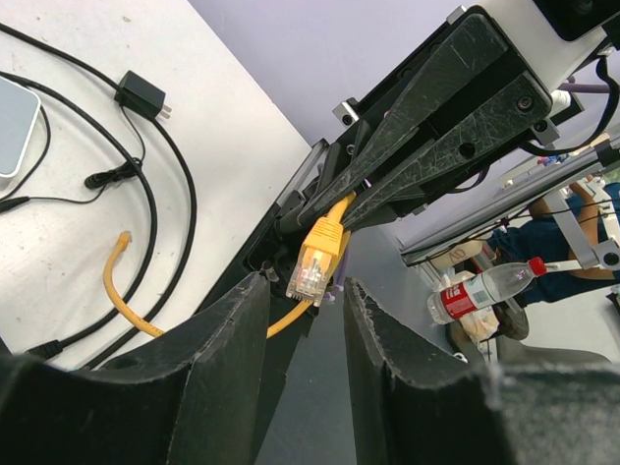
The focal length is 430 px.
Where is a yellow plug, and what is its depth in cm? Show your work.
Pixel: (316, 263)
Opposite edges: (305, 240), (339, 252)
Size in the image = √((339 - 305)² + (252 - 240)²) = 36 px
Real size ≈ 1.3 cm
Depth = focal length × real size / size in the image = 430 × 1.3 / 36 = 15.5 cm
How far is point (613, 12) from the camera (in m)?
0.17
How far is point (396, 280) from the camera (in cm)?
81.3
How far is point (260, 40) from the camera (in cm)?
76.4
